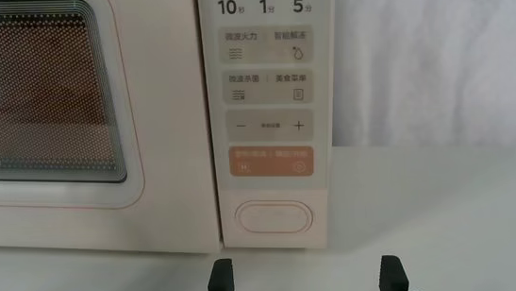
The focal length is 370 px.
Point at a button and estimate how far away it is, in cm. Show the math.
Location: (263, 217)
Endpoints: (236, 217), (311, 217)
Span in the image = 311 - 236 = 75 px
True span ≈ 5.6 cm
Distance = focal length * true span / span in the image = 370 * 5.6 / 75 = 27.6 cm
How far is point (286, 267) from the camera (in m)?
0.29
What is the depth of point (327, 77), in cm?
23.5
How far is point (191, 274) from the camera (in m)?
0.28
